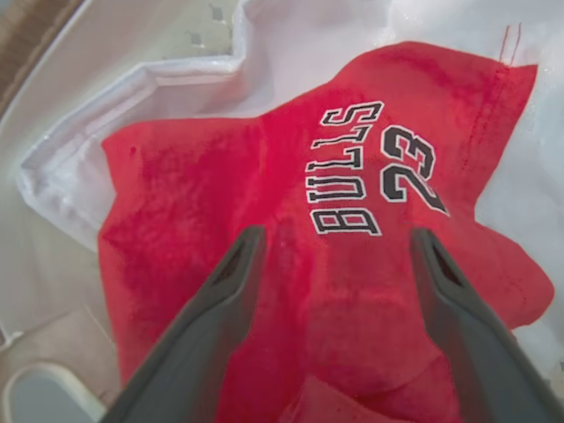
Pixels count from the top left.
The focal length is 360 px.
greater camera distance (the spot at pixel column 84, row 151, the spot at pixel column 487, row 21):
The spot at pixel column 487, row 21
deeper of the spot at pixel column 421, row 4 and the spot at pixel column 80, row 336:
The spot at pixel column 421, row 4
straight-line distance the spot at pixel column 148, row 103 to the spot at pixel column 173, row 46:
2.3 cm
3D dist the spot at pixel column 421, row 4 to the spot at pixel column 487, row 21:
3.5 cm
